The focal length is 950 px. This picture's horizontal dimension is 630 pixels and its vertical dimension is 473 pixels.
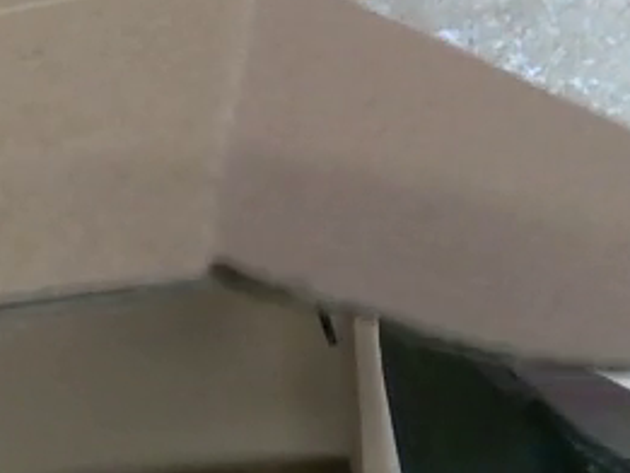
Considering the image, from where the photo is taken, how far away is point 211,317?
30.2cm

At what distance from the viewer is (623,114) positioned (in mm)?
302

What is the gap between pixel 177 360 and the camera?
0.302m

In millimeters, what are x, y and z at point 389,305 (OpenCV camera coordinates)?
(5, 5, 68)

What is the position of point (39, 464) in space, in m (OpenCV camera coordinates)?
(-0.088, 0.073, 0.301)

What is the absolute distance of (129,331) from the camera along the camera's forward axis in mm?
304

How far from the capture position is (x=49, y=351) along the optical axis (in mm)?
305

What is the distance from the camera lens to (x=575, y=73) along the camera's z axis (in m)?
0.304

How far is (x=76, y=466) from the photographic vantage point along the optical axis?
0.300m

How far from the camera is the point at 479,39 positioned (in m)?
0.307

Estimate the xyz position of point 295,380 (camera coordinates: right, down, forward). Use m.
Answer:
(-0.007, 0.044, 0.298)

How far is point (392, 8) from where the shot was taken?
0.311 meters
